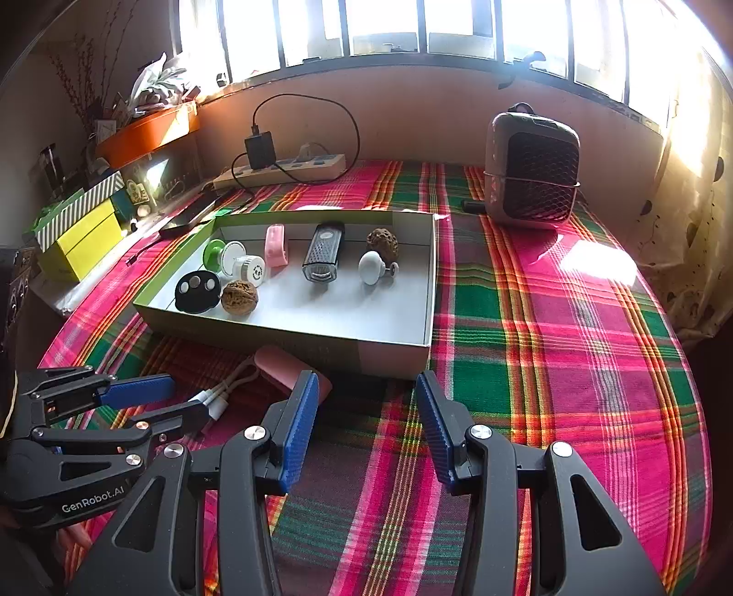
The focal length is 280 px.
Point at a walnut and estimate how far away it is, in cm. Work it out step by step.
Location: (380, 240)
Edges: (371, 232), (397, 257)
Size in pixels = √((397 − 371)² + (257 − 232)²) = 36 px
Real size ≈ 3.1 cm
Distance from the camera = focal length × real size ÷ size in pixels = 280 × 3.1 ÷ 36 = 24.1 cm
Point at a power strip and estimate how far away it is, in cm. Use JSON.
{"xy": [324, 166], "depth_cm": 41.1}
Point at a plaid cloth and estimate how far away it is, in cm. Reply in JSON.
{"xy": [550, 350], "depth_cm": 16.7}
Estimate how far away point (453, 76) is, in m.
0.35
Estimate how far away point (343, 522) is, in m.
0.11
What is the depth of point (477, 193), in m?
0.37
